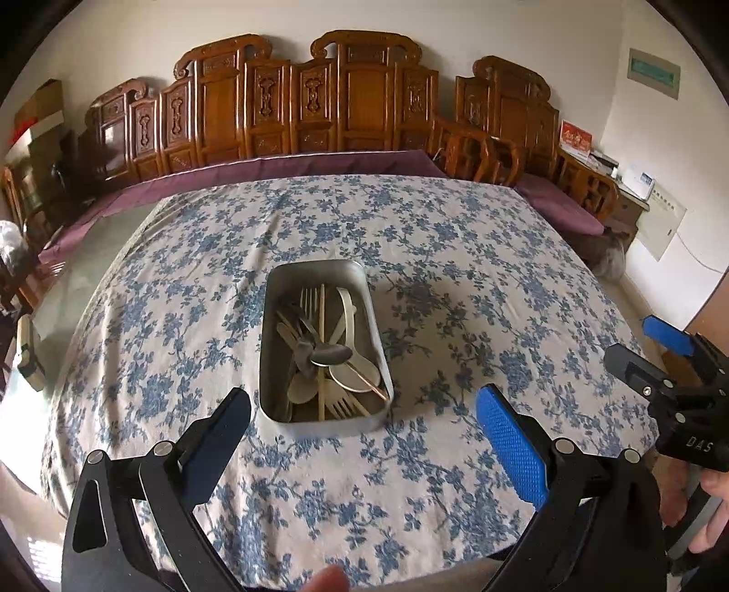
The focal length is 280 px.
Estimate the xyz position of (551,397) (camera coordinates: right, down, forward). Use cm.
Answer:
(24.4, 11.4, 29.4)

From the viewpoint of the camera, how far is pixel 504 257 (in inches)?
19.11

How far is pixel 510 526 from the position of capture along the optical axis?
0.19m

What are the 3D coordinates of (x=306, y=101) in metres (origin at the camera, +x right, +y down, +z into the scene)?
(-0.264, -0.961, 1.010)

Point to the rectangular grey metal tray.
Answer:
(272,319)

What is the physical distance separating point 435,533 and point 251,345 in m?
0.30

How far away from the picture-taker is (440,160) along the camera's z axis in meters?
1.09

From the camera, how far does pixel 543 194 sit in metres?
1.00

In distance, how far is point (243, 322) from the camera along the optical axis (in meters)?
0.35

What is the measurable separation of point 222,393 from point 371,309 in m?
0.20

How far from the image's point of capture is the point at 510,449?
80 mm

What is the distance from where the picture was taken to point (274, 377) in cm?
27.6

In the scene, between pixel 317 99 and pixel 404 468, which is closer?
pixel 404 468

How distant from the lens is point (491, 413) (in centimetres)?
10.0

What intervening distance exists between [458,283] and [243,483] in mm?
399

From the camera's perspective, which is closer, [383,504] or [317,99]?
[383,504]

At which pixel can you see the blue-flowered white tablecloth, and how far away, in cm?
[456,273], 43.9 cm

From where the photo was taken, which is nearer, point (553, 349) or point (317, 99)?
point (553, 349)

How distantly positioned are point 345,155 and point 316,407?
3.769ft
